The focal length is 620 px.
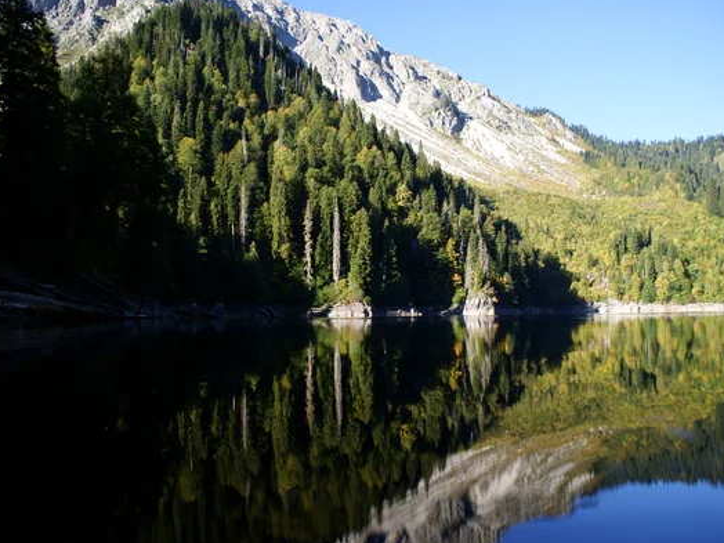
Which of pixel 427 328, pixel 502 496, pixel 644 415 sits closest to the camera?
pixel 502 496

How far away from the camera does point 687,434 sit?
1474 centimetres

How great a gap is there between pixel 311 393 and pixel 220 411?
4155 millimetres

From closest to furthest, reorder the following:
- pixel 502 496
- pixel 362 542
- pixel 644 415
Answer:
pixel 362 542, pixel 502 496, pixel 644 415

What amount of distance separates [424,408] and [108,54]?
4511 cm

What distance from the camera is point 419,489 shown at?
10946 mm

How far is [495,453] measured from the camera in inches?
535

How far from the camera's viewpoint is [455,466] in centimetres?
1240

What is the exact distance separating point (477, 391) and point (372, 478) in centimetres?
1044

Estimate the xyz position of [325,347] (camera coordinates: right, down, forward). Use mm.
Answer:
(-2152, 4468, 36628)

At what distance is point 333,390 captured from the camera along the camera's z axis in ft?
66.5

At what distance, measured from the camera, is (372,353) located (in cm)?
3359

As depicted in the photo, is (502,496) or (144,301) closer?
(502,496)

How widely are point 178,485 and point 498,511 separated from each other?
523 centimetres

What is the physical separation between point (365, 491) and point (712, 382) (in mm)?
18083

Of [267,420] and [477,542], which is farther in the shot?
[267,420]

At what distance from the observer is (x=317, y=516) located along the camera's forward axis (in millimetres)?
9384

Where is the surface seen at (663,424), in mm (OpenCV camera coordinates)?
(7687, 3907, 15951)

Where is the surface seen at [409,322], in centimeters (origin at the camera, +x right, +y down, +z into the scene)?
(599, 643, 7848)

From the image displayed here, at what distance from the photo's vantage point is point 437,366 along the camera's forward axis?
92.1 feet

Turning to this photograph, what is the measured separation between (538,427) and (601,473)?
4065 millimetres

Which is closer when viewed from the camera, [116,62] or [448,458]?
[448,458]

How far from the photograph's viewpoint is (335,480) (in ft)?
36.1
